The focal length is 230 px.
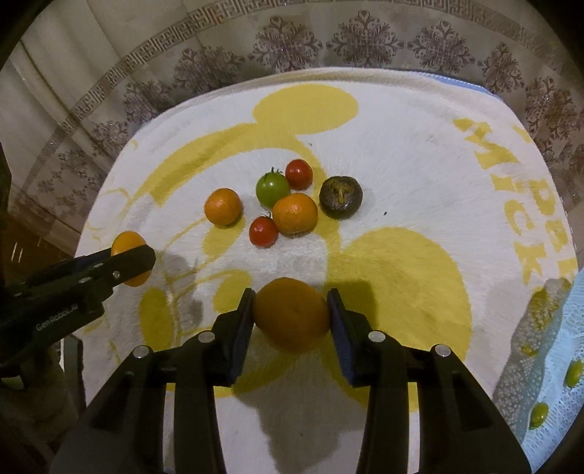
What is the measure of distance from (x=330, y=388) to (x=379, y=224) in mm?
145

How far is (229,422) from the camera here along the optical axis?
146 millimetres

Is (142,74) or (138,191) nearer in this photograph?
(138,191)

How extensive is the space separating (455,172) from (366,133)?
0.111 meters

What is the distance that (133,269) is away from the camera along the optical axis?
0.124 metres

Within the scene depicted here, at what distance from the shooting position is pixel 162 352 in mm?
70

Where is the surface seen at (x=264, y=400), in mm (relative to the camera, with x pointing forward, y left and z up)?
(151, 21, -136)

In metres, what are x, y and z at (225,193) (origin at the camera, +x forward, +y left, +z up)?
(0.209, 0.062, 0.044)

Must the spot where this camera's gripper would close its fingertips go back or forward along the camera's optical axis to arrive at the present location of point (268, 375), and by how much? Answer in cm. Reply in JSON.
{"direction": "forward", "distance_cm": 3.0}

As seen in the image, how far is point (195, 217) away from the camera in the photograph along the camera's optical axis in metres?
0.239

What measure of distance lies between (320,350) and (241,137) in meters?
0.264

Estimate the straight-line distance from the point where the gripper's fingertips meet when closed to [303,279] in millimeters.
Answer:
58

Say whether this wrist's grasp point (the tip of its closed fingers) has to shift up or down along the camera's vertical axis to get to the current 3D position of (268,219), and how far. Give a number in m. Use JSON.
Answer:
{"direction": "up", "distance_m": 0.053}

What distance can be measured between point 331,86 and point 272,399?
403 mm

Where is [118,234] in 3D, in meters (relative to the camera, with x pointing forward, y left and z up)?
(0.263, 0.256, 0.006)

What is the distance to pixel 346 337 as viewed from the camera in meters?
0.079

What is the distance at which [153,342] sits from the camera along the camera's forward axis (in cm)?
19.0

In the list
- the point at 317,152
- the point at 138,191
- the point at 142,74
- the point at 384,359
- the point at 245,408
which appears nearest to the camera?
the point at 384,359

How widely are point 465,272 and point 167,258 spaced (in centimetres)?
30.1

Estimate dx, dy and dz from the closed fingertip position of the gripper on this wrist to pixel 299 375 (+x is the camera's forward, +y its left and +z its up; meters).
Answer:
(0.026, -0.007, -0.073)

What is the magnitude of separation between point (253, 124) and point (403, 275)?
0.859 feet

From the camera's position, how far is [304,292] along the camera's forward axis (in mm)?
106

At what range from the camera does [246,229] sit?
0.219 metres

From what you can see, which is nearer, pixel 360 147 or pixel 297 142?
pixel 360 147

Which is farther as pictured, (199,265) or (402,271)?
(199,265)

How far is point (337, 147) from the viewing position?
0.756 ft

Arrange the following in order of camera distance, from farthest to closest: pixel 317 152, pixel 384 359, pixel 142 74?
pixel 142 74 > pixel 317 152 > pixel 384 359
